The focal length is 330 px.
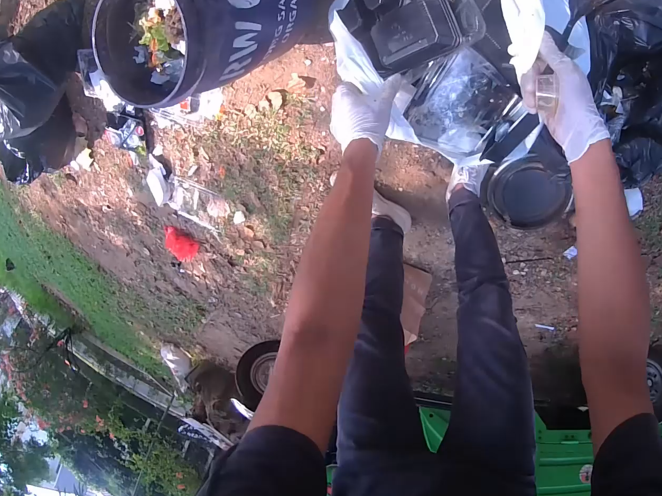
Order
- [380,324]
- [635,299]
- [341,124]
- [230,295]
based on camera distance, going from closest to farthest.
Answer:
[635,299], [341,124], [380,324], [230,295]

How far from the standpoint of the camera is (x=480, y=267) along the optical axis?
635mm

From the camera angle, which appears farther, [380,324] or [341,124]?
[380,324]

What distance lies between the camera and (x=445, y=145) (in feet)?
1.963

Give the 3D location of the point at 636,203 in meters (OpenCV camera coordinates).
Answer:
(1.002, -0.148, 0.709)

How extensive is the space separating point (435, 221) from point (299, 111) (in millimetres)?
588

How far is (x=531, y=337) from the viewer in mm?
1412

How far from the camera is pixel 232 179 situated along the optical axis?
3.964 ft

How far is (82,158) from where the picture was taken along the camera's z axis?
1505 mm

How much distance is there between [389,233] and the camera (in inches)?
35.98

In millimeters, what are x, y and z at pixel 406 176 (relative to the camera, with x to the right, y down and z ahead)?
(235, -226, 991)

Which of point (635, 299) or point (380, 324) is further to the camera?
point (380, 324)

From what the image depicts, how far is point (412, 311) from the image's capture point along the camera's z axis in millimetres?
1080

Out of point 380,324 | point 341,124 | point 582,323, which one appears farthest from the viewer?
point 380,324

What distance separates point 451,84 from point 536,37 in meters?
0.218

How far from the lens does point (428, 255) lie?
119.7 cm

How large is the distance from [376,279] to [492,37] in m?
0.579

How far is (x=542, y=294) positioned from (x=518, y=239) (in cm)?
37.2

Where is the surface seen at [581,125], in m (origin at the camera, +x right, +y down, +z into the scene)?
(0.256, -0.129, 0.243)

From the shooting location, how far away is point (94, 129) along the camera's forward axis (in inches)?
51.19

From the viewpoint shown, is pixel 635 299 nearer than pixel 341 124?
Yes

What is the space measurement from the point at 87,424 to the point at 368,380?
28.765 feet

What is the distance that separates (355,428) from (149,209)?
5.301 feet
